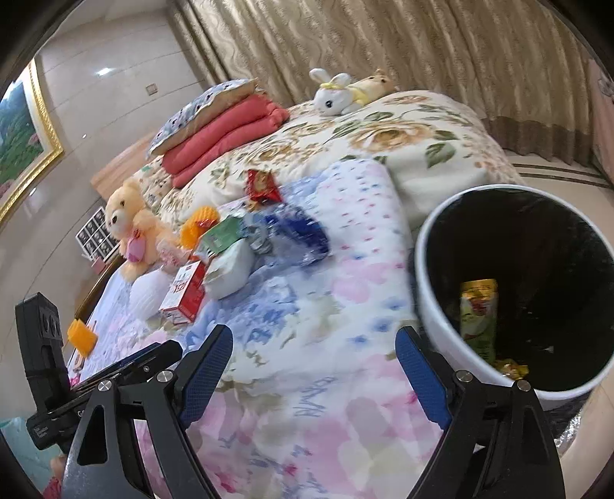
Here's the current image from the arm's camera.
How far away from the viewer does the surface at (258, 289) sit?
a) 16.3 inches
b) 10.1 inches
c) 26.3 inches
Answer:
b
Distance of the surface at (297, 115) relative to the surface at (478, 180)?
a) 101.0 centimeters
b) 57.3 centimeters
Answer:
a
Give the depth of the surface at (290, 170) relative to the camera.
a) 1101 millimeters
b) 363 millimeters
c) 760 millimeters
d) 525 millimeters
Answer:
d
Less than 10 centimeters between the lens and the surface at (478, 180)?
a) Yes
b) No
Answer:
b
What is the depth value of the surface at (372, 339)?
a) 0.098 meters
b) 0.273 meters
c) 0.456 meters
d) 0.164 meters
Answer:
d
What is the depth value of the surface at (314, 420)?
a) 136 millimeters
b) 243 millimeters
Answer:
a
